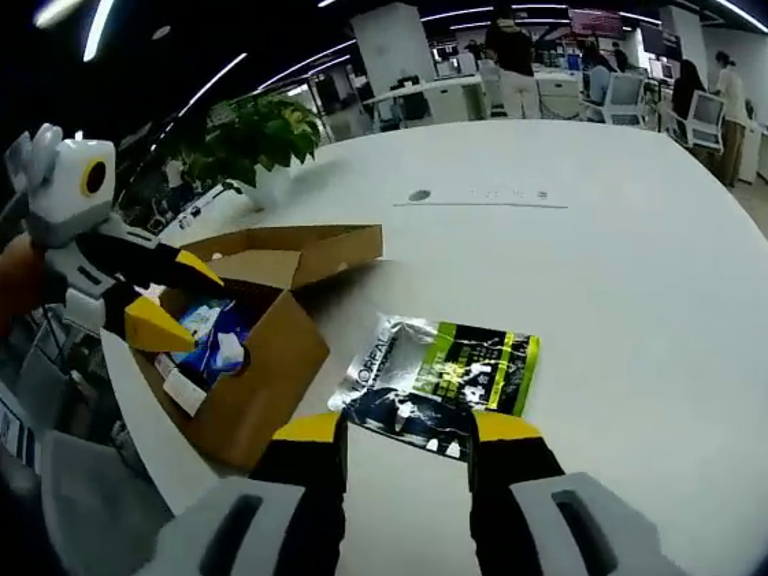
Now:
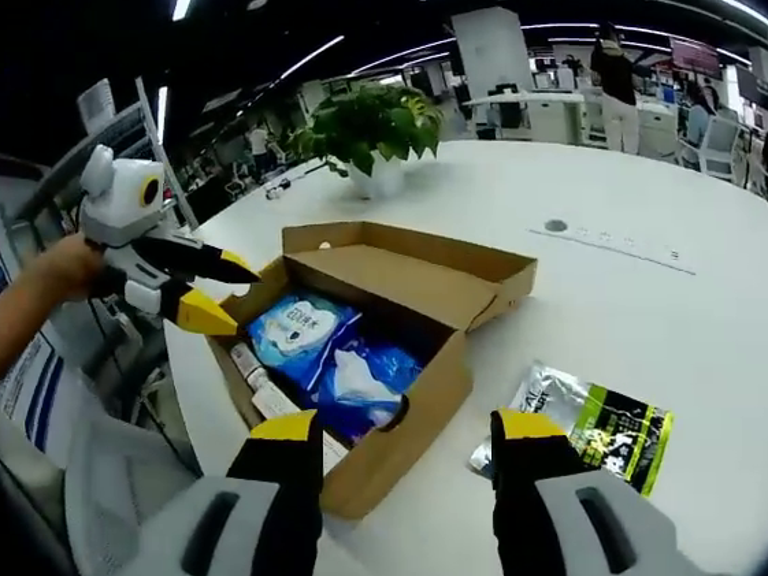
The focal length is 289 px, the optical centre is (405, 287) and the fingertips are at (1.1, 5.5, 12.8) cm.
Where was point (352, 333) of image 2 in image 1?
[231, 319]
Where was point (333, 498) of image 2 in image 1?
[206, 442]
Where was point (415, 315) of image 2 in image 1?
[264, 288]
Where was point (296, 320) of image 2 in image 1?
[196, 322]
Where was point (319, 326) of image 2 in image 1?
[209, 320]
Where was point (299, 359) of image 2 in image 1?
[196, 349]
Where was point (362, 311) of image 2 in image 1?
[236, 299]
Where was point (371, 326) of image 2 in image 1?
[244, 310]
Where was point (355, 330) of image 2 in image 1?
[232, 315]
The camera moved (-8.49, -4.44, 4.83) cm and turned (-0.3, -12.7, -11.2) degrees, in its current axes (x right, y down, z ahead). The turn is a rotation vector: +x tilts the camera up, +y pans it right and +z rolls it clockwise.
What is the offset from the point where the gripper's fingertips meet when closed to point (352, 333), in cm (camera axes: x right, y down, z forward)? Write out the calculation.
In image 1: (231, 319)
Lens distortion: too large to triangulate
Depth ≈ 27.8 cm
Right of the camera = (x - centre x) * depth / focal length = (352 - 405) * 27.8 / 289 = -5.1 cm
Down from the camera = (y - centre y) * depth / focal length = (333 - 287) * 27.8 / 289 = 4.4 cm
From the fingertips = (right, down, depth) - fingertips = (-5.1, 4.4, 27.8) - (1.1, 5.5, 12.8) = (-6.2, -1.1, 15.0) cm
If I closed now, would that point be between the fingertips? no
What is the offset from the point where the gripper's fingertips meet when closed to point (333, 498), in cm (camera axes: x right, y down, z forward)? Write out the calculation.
In image 1: (206, 442)
Lens distortion: too large to triangulate
Depth ≈ 14.1 cm
Right of the camera ≈ -4.5 cm
Down from the camera ≈ 13.2 cm
From the fingertips = (right, down, depth) - fingertips = (-4.5, 13.2, 14.1) - (1.1, 5.5, 12.8) = (-5.6, 7.7, 1.3) cm
If I closed now, would that point be between the fingertips? no
